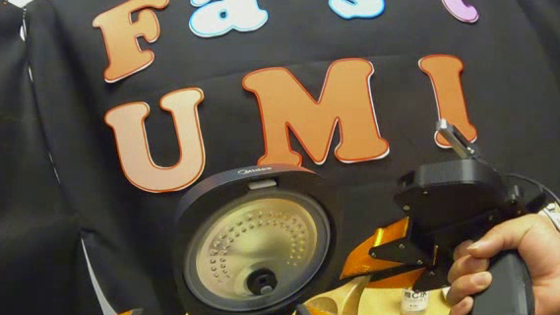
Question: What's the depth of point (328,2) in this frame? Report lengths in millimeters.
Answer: 807 mm.

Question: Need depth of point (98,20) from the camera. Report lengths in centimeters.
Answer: About 84.4 cm from the camera.

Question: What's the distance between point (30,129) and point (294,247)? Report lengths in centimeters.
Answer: Around 93.4 cm.

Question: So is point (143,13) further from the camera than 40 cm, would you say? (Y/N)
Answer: Y

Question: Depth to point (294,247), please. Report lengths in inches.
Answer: Depth: 16.7 in.

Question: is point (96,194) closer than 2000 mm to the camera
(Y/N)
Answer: Y

